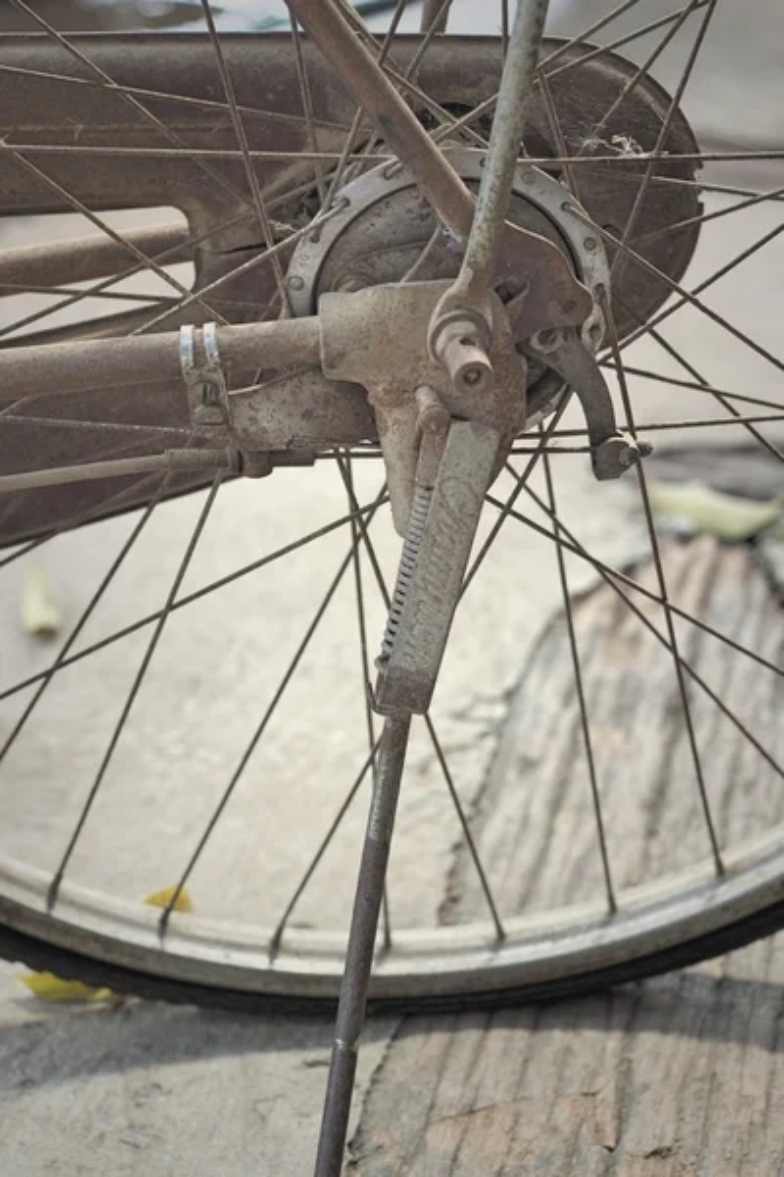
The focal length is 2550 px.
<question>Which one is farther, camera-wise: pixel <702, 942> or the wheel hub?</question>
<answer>pixel <702, 942></answer>
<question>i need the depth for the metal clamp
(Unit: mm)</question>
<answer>845 millimeters</answer>
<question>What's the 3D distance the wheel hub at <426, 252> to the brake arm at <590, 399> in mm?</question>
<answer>77 millimeters</answer>
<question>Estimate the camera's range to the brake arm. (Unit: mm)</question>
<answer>886 millimeters</answer>
